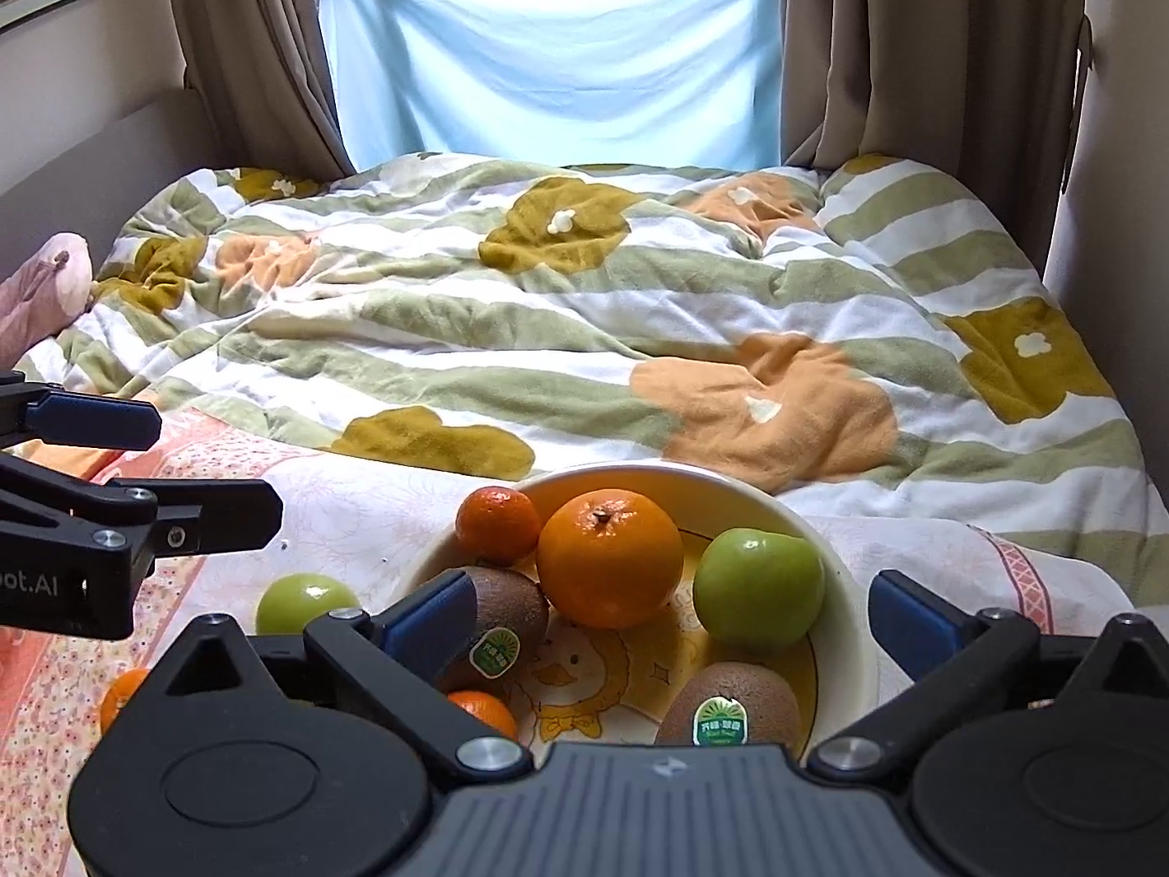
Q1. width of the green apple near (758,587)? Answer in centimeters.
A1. ~5.3 cm

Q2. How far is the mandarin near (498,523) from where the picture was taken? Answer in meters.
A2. ~0.254 m

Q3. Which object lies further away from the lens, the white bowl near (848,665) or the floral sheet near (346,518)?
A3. the floral sheet

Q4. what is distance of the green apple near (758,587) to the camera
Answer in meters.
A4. ~0.230 m

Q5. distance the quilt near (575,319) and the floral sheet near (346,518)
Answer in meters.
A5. ~0.494 m

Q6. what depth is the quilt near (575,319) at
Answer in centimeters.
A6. ~77.0 cm

